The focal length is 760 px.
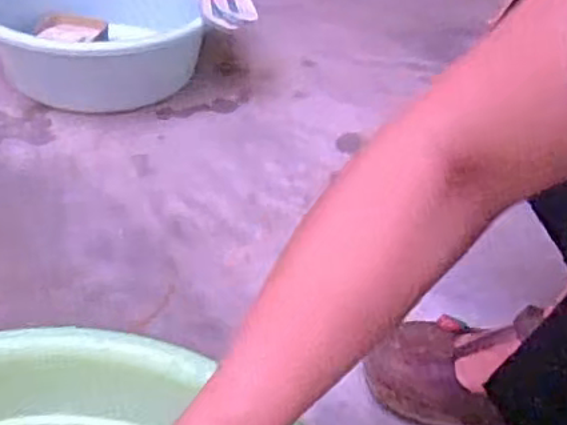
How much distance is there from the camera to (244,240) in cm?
78.0

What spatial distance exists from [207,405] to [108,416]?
0.167 m

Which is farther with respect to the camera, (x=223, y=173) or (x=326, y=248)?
(x=223, y=173)

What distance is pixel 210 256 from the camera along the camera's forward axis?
75.7cm

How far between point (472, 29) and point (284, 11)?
308 mm

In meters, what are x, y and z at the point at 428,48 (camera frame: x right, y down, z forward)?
(0.224, -0.253, 1.170)

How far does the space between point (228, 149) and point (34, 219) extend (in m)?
0.252

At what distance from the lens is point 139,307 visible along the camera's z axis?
2.230 ft

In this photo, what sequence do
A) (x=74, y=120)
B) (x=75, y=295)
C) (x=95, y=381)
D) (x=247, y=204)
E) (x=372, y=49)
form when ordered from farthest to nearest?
(x=372, y=49) → (x=74, y=120) → (x=247, y=204) → (x=75, y=295) → (x=95, y=381)

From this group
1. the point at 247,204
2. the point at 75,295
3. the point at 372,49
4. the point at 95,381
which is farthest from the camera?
the point at 372,49

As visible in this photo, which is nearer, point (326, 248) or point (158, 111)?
point (326, 248)

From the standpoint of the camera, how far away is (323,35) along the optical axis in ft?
3.833

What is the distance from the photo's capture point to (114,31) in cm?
107.7

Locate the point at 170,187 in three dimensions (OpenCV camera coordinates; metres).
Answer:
(-0.127, -0.029, 0.850)

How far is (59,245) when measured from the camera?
2.444 feet

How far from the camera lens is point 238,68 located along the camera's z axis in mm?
1074

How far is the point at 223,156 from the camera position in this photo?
0.907m

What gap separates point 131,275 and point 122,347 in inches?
8.93

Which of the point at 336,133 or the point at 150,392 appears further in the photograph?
the point at 336,133

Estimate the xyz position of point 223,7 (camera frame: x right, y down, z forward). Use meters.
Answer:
(-0.074, -0.254, 0.929)

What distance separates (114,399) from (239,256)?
27.8 centimetres

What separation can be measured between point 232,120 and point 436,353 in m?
0.459

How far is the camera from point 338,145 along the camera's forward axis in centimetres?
93.3
